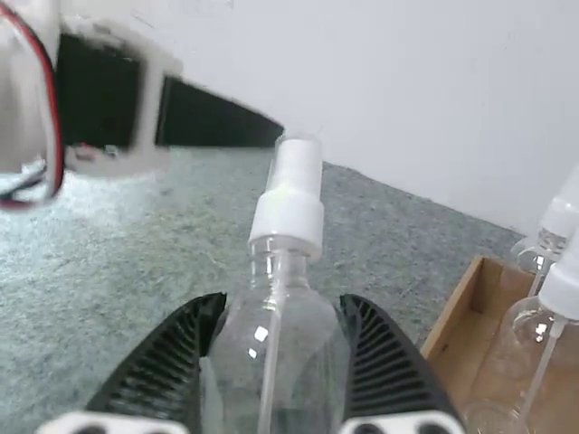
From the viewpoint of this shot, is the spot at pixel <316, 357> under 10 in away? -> Yes
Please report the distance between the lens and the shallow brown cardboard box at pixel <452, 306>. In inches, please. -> 9.9 in
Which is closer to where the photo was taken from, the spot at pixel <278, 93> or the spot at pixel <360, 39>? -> The spot at pixel <360, 39>
